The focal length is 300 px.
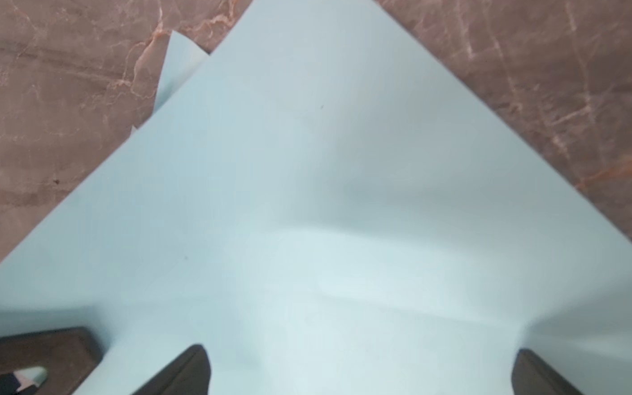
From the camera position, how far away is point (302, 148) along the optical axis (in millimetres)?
123

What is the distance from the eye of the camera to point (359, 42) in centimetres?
10.8

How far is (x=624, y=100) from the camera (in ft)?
0.23

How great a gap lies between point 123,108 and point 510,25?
0.630 feet

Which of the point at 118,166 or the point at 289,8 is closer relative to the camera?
the point at 289,8

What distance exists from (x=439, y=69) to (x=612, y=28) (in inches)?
1.80

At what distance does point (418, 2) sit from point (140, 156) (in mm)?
155

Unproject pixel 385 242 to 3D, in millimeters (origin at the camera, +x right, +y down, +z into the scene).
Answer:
(27, 16, 111)

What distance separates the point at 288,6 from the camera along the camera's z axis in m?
0.12

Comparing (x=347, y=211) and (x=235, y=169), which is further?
(x=235, y=169)

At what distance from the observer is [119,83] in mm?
184

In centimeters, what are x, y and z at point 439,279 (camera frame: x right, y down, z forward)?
(4.4, 2.7, 10.2)

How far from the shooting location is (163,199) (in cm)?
16.8

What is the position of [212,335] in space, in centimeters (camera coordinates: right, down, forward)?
(-5.1, 6.5, 16.2)

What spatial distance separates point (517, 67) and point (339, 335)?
0.11 metres

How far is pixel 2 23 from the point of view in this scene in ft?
0.81

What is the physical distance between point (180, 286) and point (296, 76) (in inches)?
4.61

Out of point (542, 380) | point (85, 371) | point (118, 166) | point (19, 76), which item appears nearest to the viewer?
point (542, 380)

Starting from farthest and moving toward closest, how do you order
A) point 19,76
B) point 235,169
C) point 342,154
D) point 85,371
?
point 19,76, point 85,371, point 235,169, point 342,154

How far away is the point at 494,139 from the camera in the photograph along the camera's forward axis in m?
0.09

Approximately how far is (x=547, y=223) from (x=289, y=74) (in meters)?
0.10

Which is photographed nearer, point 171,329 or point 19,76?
point 171,329

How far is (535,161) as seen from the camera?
8.3 cm
